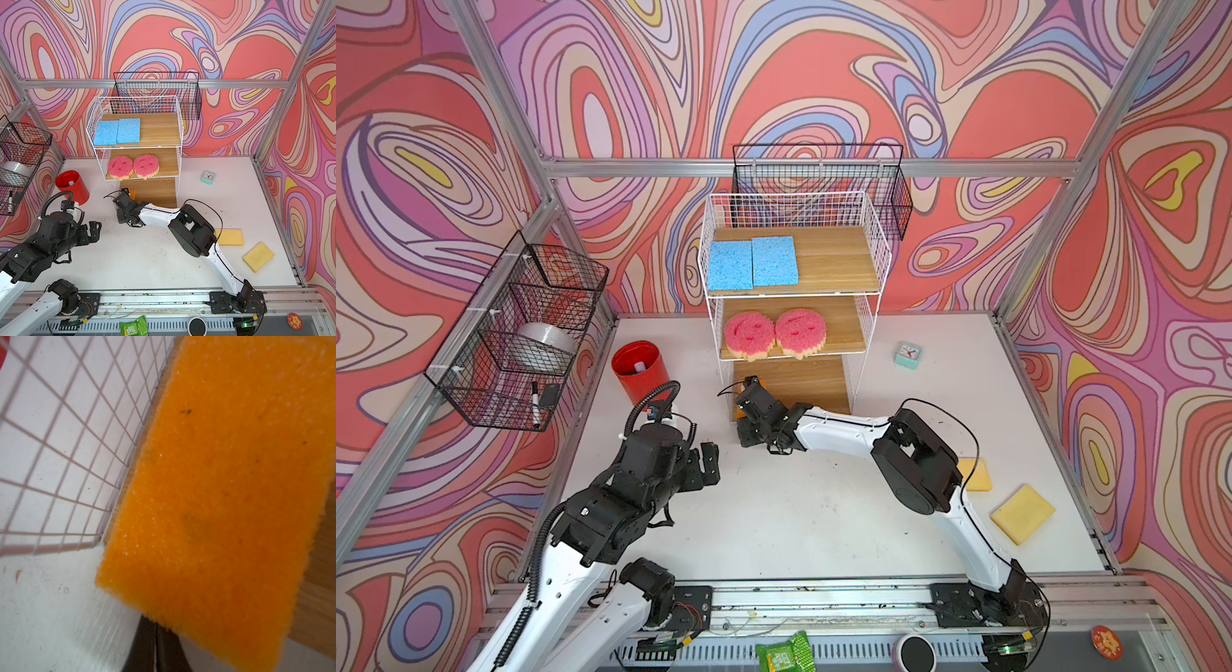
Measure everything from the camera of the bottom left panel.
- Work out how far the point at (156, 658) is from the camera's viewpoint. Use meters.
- 0.065 m
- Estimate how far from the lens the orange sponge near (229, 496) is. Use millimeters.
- 70 mm
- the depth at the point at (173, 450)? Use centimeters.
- 7.6 cm
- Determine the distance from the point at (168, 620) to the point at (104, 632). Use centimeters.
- 5.8 cm
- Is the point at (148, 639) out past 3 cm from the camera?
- yes
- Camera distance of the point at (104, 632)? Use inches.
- 4.1 in
